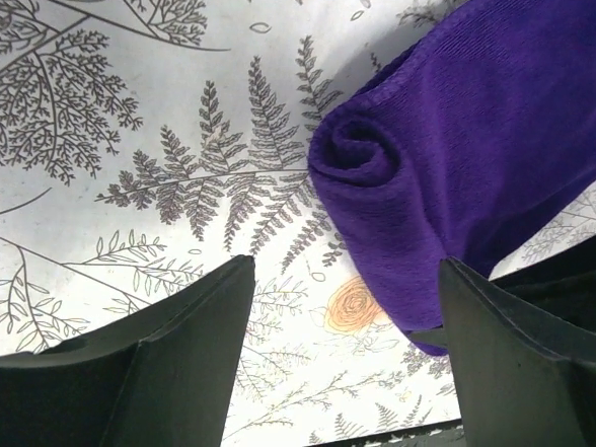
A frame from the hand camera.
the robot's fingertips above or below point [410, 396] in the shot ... above
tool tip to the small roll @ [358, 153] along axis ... 4.4 centimetres
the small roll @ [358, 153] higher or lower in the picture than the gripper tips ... higher
